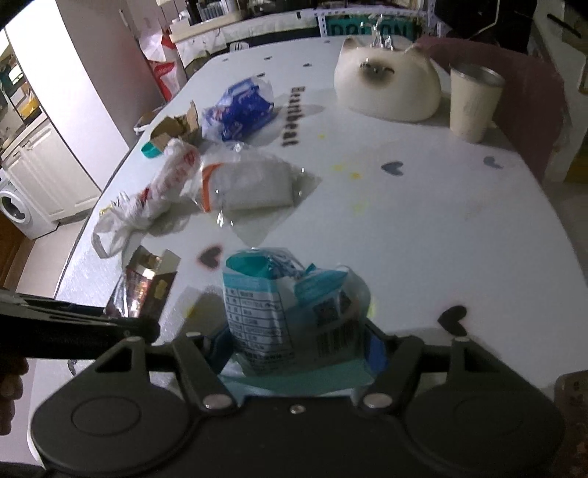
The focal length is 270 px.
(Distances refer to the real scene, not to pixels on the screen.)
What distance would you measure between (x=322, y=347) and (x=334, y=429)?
6.6 centimetres

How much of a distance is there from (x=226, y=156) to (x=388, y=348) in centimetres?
26.8

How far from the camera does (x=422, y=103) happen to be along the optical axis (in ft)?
1.046

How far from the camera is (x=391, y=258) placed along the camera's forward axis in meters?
0.238

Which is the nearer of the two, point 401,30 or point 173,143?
point 173,143

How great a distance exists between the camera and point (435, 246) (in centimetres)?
23.7

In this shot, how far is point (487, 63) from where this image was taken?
1.962 ft

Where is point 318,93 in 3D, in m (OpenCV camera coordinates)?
(0.034, -0.300, 0.443)

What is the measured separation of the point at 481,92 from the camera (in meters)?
0.240

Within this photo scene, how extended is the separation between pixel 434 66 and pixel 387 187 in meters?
0.493

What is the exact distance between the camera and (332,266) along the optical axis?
9.59 inches

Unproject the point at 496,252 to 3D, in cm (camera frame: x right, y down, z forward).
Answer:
(19.5, -0.2, 22.1)

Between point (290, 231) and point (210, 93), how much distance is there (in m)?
0.488

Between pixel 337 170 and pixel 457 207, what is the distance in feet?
0.478

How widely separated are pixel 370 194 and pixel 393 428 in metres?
0.265

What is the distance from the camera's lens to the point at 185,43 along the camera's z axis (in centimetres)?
80.3

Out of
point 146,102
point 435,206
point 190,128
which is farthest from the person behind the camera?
point 146,102

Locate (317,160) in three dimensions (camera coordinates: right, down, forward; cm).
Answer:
(2.1, -11.8, 32.8)

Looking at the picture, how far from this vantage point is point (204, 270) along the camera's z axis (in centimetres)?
26.4

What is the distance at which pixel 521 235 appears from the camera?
0.738ft

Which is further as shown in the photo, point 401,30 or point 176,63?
point 176,63

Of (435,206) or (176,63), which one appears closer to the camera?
(435,206)

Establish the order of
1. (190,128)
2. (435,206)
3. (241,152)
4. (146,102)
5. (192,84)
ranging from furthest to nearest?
1. (146,102)
2. (192,84)
3. (190,128)
4. (241,152)
5. (435,206)
